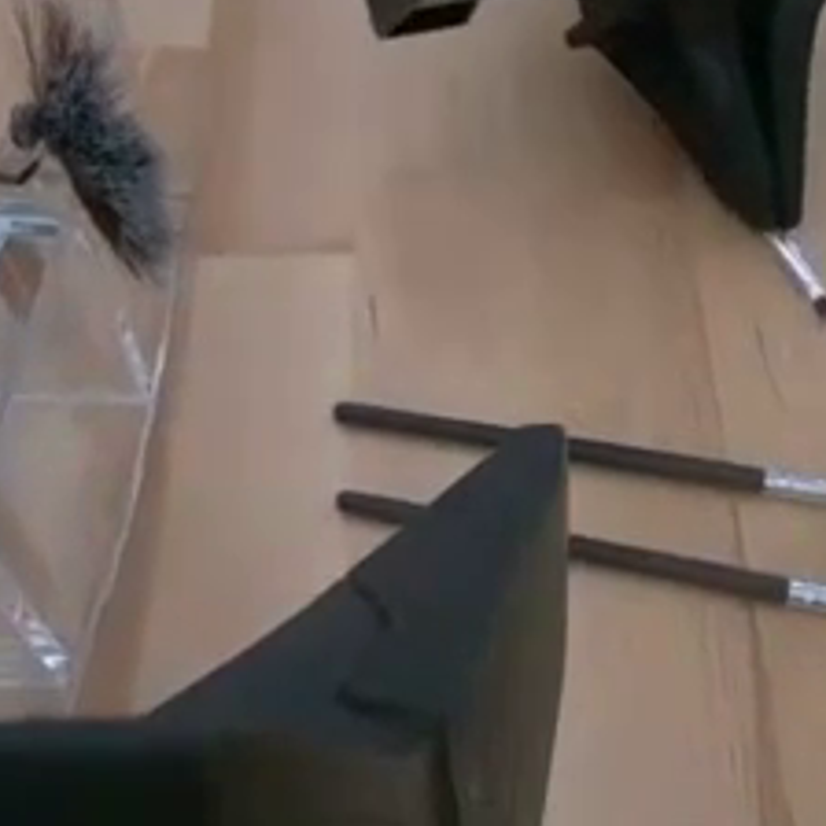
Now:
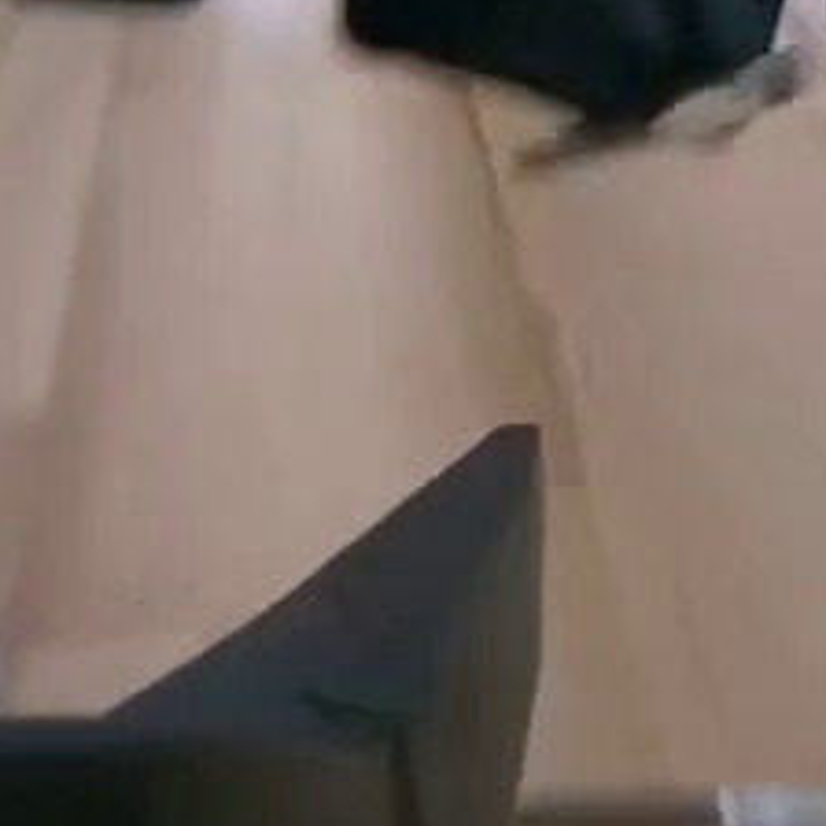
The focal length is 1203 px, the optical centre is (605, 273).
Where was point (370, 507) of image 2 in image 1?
[491, 182]
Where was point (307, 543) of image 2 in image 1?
[435, 205]
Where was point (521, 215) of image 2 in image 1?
out of view
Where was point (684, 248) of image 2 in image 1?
out of view
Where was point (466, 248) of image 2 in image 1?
out of view
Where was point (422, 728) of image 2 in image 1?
on the gripper
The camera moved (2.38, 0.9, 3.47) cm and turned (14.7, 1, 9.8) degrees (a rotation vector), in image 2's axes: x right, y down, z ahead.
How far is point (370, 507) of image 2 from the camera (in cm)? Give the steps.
In image 1: (491, 182)
Lens distortion: small
Without the rotation = (491, 182) rotated by (-14.7, -1, -9.8) degrees = (480, 515)
Shift in x = 480 - 370 = 110 px
Pixels from centre = 480 - 605 = -125 px
Depth = (focal length * move right - pixels from centre * move ahead) / shift = (1203 * 2.38 - (-125) * 3.47) / 110 = (2863.14 - (-433.75)) / 110 = 3296.89 / 110 = 30.0 cm
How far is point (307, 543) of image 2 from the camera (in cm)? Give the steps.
In image 1: (435, 205)
Lens distortion: small
Without the rotation = (435, 205) rotated by (-14.7, -1, -9.8) degrees = (427, 549)
Shift in x = 427 - 307 = 120 px
Pixels from centre = 427 - 605 = -178 px
Depth = (focal length * move right - pixels from centre * move ahead) / shift = (1203 * 2.38 - (-178) * 3.47) / 120 = (2863.14 - (-617.66)) / 120 = 3480.8 / 120 = 29.0 cm
